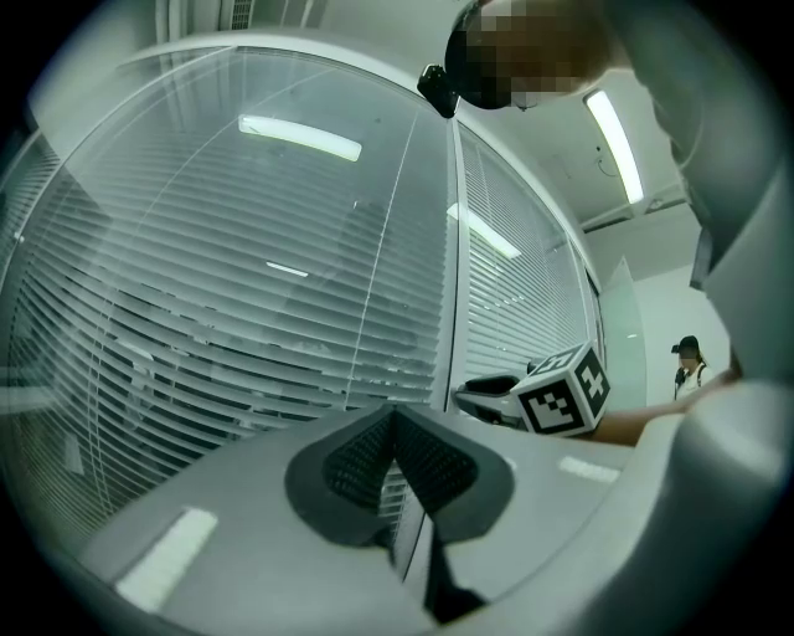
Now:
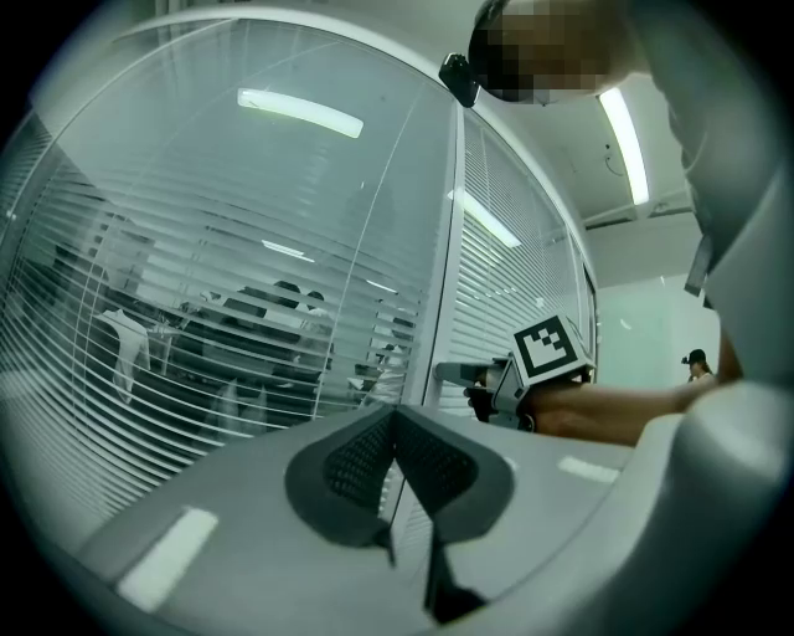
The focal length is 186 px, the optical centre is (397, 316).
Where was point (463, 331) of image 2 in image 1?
[477, 340]
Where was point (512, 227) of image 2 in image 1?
[514, 238]
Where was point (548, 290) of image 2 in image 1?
[554, 296]
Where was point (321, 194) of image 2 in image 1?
[331, 213]
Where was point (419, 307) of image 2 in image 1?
[433, 318]
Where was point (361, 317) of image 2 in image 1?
[375, 333]
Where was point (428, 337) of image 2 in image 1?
[445, 348]
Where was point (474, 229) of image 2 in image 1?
[478, 242]
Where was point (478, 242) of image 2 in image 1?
[483, 255]
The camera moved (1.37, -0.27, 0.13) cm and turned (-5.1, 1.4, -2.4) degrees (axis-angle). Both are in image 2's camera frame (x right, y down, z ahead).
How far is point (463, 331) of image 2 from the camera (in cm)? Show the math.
In image 1: (477, 340)
Lens distortion: small
With the camera's turn undone = (477, 340) rotated by (5.1, -1.4, 2.4) degrees = (470, 326)
Disparity in x = 470 − 463 = 7 px, too small to triangulate
Depth ≈ 39.7 cm
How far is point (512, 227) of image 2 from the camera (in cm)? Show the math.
In image 1: (514, 238)
Lens distortion: too large to triangulate
Depth ≈ 56.8 cm
